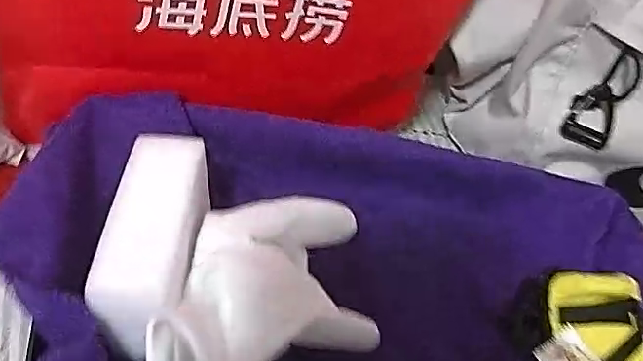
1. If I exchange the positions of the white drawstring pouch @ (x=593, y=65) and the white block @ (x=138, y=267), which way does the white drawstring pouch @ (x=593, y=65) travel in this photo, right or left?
Left
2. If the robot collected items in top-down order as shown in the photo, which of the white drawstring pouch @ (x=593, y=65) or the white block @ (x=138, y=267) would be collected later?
The white block
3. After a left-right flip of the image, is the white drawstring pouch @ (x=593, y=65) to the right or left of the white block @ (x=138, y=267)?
Left
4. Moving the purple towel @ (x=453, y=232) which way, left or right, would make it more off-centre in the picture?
Right
